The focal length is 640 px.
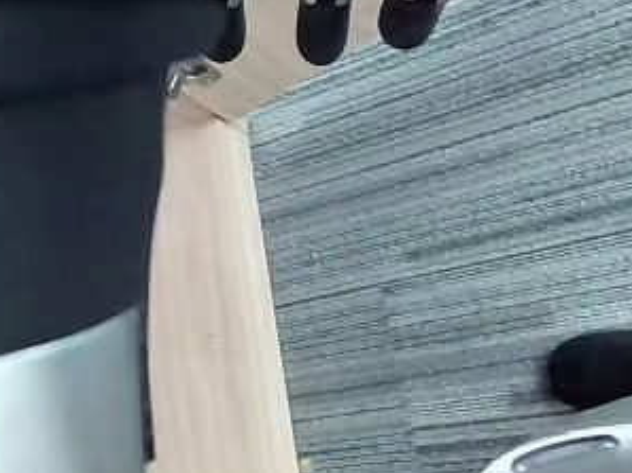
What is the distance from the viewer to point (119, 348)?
2.49 inches

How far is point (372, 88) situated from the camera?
0.680 meters

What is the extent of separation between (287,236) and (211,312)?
4.73 inches

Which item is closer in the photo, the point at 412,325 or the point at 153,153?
the point at 153,153

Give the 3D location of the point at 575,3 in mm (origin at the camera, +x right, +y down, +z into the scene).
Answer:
(238, -217, 620)

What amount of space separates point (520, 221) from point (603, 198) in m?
0.068

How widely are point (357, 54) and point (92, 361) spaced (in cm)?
66.8

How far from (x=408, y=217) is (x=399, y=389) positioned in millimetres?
164

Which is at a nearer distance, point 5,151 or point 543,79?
point 5,151

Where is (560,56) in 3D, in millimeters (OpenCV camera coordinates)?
(223, -167, 618)

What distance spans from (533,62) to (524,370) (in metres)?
0.282

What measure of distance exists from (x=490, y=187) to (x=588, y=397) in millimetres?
196

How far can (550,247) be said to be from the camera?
596mm

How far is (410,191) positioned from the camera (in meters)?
0.648

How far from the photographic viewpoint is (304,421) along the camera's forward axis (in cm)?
64.9

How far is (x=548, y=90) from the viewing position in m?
0.617

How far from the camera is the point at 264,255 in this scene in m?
0.690

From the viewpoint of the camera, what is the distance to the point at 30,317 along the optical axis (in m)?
0.055

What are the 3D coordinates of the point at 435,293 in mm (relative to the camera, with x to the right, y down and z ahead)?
(110, 53, 624)

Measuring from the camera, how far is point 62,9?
1.91 inches

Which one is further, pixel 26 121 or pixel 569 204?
pixel 569 204
